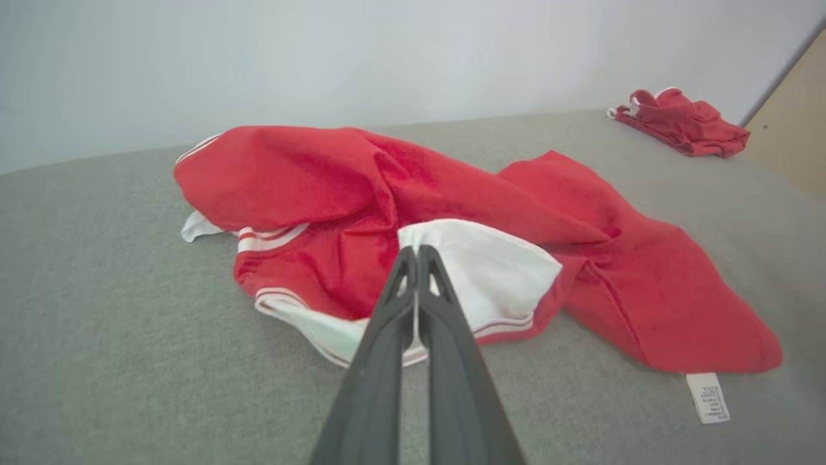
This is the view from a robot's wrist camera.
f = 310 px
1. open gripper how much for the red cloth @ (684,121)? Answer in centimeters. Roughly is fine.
7 centimetres.
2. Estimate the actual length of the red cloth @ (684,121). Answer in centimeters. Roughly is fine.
18 centimetres.
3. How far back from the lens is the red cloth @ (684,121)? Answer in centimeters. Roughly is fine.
45 centimetres.
